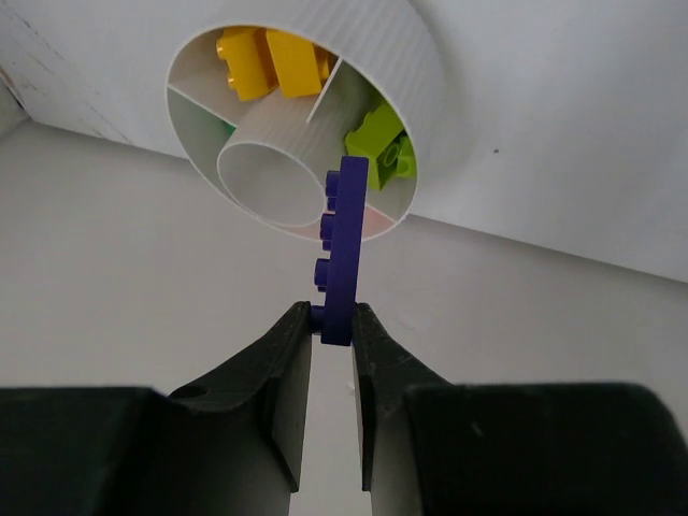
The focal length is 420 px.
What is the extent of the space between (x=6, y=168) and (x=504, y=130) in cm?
48.3

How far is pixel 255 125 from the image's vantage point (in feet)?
0.672

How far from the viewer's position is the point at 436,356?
0.326 meters

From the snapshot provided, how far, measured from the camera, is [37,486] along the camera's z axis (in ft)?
0.096

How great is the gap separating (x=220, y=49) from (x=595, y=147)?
23.7cm

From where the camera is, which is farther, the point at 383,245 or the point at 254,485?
the point at 383,245

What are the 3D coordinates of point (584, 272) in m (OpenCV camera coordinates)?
(0.206, 0.007, 0.363)

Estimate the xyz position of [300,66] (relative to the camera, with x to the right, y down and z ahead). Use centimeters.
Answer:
(-2.1, -9.0, 19.0)

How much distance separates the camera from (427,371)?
0.083 meters

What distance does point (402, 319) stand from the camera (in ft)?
1.123

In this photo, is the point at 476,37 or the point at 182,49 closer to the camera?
the point at 182,49

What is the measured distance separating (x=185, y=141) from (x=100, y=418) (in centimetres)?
25.4

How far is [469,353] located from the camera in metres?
0.327

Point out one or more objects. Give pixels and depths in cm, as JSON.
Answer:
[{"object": "bowl", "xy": [421, 66], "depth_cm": 21.1}, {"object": "purple lego", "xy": [344, 231], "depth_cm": 14.2}]

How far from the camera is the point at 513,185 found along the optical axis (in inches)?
12.62

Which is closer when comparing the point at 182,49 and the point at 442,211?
the point at 182,49

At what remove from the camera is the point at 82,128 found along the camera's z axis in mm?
440

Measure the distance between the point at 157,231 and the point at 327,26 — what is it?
11.03 inches
